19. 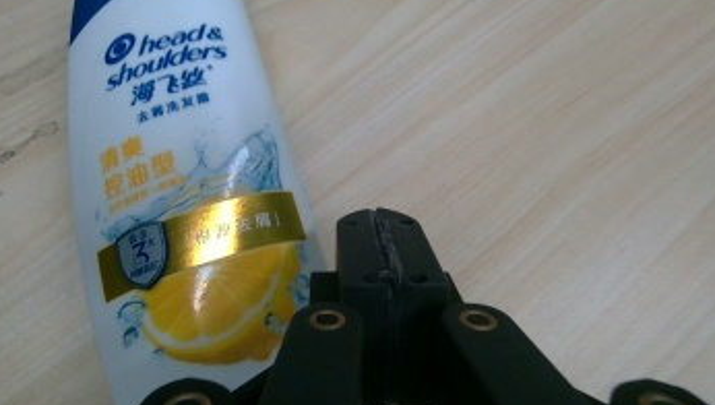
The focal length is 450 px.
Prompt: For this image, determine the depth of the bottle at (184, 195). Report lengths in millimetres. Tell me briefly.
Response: Roughly 104 mm.

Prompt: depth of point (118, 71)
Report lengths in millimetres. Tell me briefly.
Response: Maybe 117 mm.

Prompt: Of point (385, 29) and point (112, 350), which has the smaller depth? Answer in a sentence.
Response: Pretty sure it's point (112, 350).

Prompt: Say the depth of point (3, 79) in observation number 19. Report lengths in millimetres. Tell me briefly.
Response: About 149 mm.

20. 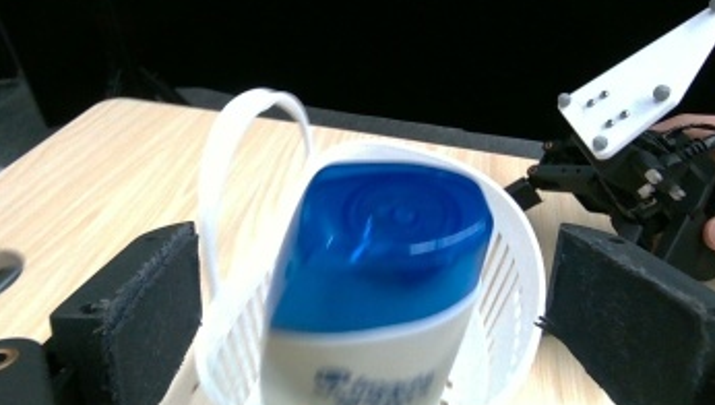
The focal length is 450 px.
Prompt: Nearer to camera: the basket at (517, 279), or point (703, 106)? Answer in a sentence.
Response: It's the basket at (517, 279).

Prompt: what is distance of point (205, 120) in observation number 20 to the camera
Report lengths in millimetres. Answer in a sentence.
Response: The camera is 463 mm from point (205, 120) in observation number 20.

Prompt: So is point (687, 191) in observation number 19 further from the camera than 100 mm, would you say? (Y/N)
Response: Y.

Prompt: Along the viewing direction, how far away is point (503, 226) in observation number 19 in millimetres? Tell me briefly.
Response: Depth: 152 mm.

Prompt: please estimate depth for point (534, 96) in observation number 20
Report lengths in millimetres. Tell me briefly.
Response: 1247 mm.

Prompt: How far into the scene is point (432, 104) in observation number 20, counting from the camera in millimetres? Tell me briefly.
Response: 1355 mm from the camera.

